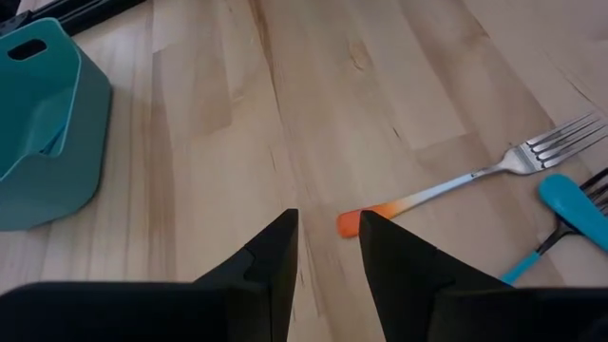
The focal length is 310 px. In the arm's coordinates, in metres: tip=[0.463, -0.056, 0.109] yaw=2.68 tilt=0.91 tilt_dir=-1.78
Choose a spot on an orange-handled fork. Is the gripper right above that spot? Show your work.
Orange-handled fork: pixel (446, 188)
Going straight down, the gripper lands at: (373, 282)
Gap right in the image ≈ 0.055 m
Gap up in the image ≈ 0.055 m
Image right, in the arm's axes = (cos(yaw), sin(yaw)) = (cos(2.68), sin(2.68)) = (-0.895, 0.445)
Image up, in the arm's axes = (-sin(yaw), cos(yaw)) = (-0.445, -0.895)
Move = gap right × image right + gap up × image up = 0.055 × (-0.895, 0.445) + 0.055 × (-0.445, -0.895) = (-0.074, -0.025) m
Target = tip + move = (0.463, -0.056) + (-0.074, -0.025) = (0.389, -0.081) m
Distance to move = √((-0.074)² + (-0.025)²) = 0.078 m
Lined up (within 0.02 m)? 0.078 ≥ 0.02, so no
